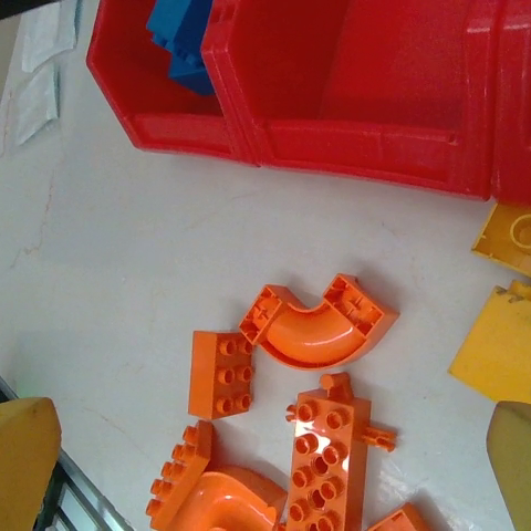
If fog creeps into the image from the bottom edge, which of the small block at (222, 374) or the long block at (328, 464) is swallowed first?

The long block.

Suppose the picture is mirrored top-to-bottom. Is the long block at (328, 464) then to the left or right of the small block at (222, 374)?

Right.

